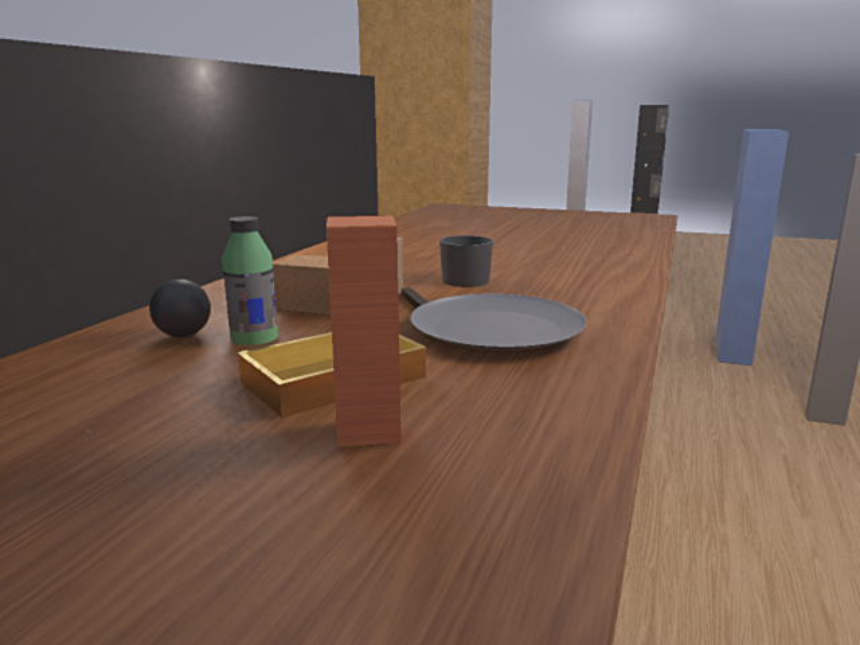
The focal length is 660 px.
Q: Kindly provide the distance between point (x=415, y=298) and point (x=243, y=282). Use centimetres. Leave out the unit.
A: 24.3
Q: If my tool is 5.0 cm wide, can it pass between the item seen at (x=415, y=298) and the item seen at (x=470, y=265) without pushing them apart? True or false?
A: true
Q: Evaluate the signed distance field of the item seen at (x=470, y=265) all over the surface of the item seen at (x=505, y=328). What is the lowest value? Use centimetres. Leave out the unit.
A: 10.1
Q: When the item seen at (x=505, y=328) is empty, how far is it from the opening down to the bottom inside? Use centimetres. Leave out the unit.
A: 1.5
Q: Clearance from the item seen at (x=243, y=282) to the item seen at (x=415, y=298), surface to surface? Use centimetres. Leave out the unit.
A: 18.6
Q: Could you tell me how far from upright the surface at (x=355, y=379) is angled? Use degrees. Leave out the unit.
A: 0
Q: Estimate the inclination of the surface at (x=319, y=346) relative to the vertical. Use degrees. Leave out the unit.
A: 0
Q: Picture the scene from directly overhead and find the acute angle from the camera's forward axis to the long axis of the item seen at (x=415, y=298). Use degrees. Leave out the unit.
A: 19
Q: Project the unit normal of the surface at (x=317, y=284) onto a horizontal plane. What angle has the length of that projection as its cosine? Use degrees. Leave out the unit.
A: 0
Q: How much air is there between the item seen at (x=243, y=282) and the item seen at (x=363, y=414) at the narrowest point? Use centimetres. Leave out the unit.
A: 22.7
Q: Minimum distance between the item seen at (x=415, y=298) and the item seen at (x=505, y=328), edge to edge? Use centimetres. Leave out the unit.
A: 0.8
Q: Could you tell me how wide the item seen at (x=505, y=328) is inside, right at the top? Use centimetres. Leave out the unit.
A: 20.2
